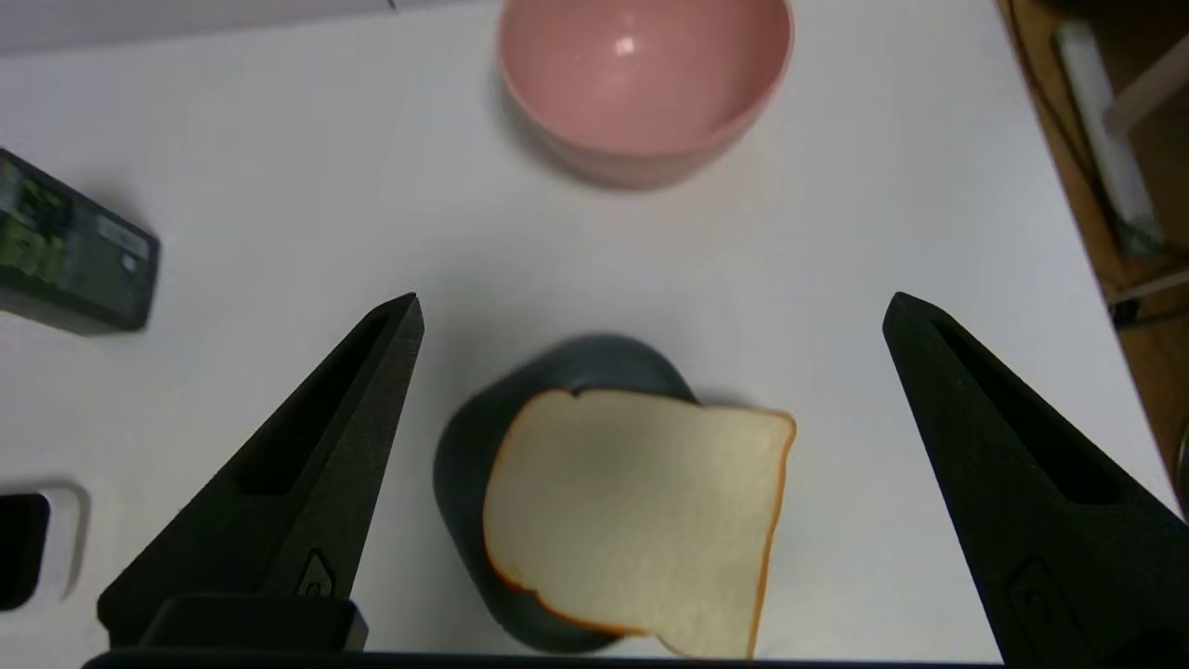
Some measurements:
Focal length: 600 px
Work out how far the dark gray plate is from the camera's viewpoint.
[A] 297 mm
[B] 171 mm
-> [A]
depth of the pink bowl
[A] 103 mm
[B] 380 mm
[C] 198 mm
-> [B]
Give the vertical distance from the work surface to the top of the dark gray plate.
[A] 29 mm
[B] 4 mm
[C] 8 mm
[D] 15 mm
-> [A]
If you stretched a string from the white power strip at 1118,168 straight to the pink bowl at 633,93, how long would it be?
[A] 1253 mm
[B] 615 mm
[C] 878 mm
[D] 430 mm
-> [A]
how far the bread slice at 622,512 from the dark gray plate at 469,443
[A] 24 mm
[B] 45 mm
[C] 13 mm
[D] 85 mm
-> [D]
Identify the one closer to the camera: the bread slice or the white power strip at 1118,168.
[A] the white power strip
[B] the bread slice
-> [B]
